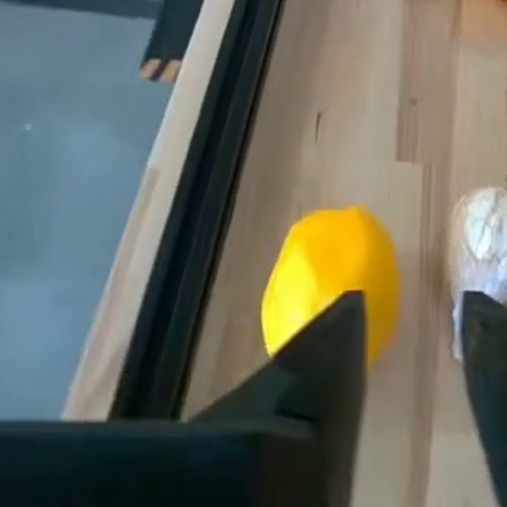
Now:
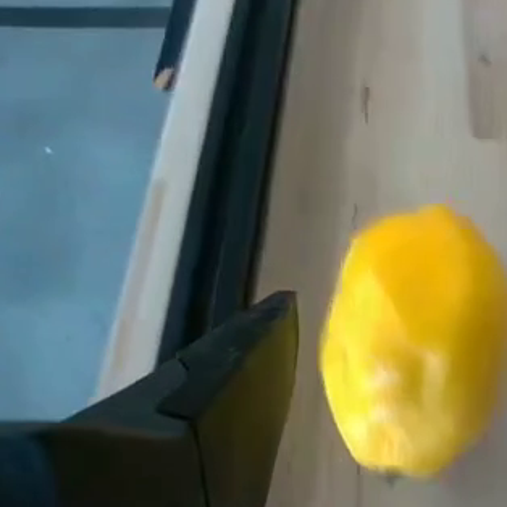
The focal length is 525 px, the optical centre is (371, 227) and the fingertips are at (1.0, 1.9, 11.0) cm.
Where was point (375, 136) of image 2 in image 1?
[322, 151]
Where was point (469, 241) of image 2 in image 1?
[370, 232]
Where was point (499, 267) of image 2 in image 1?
[393, 254]
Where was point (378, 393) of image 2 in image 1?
[298, 327]
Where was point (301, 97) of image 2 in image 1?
[269, 115]
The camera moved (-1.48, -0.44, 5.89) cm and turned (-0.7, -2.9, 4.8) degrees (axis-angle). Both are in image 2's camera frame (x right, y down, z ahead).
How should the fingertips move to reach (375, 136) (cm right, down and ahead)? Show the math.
Same point in image 1: (322, 151)
Lens distortion: small
With the camera's turn undone = (322, 151) rotated by (0.7, 2.9, -4.8) degrees = (342, 148)
Disparity in x = 342 - 375 = -33 px
Pixels from centre = 342 - 371 = -29 px
Depth = (focal length * move right - pixels from centre * move ahead) / disparity = (525 * (-1.48) - (-29) * 5.89) / (-33) = (-777 - (-170.81)) / (-33) = -606.19 / (-33) = 18.4 cm
Right of the camera = (x - centre x) * depth / focal length = (375 - 371) * 18.4 / 525 = 0.1 cm
Down from the camera = (y - centre y) * depth / focal length = (136 - 227) * 18.4 / 525 = -3.2 cm
From the fingertips = (right, down, depth) - fingertips = (0.1, -3.2, 18.4) - (1.0, 1.9, 11.0) = (-0.9, -5.1, 7.4) cm
Would the fingertips close on that exact spot? no
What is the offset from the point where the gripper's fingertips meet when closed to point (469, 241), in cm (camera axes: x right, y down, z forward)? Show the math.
Same point in image 1: (370, 232)
Lens distortion: small
With the camera's turn undone = (370, 232) rotated by (0.7, 2.9, -4.8) degrees = (397, 225)
Disparity in x = 397 - 469 = -72 px
Pixels from centre = 397 - 371 = 26 px
Depth = (focal length * move right - pixels from centre * move ahead) / disparity = (525 * (-1.48) - 26 * 5.89) / (-72) = (-777 - 153.14) / (-72) = -930.14 / (-72) = 12.9 cm
Right of the camera = (x - centre x) * depth / focal length = (469 - 371) * 12.9 / 525 = 2.4 cm
Down from the camera = (y - centre y) * depth / focal length = (241 - 227) * 12.9 / 525 = 0.3 cm
From the fingertips = (right, down, depth) - fingertips = (2.4, 0.3, 12.9) - (1.0, 1.9, 11.0) = (1.4, -1.6, 1.9) cm
Would the fingertips close on that exact spot? no
